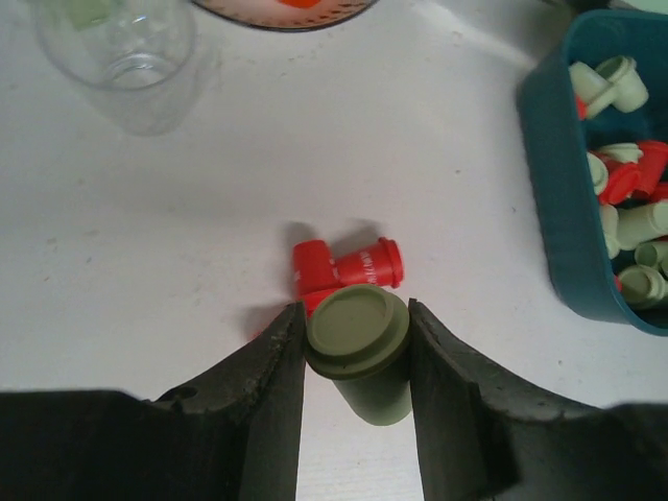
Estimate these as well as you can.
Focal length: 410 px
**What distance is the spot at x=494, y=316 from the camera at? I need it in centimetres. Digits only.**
31.8

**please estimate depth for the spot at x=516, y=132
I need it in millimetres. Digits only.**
346

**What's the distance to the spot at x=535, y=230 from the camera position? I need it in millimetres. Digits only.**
338

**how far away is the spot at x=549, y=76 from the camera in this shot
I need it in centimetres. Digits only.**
30.1

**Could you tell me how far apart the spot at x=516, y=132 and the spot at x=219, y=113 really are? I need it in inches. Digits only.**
9.6

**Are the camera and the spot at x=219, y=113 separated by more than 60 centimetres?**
no

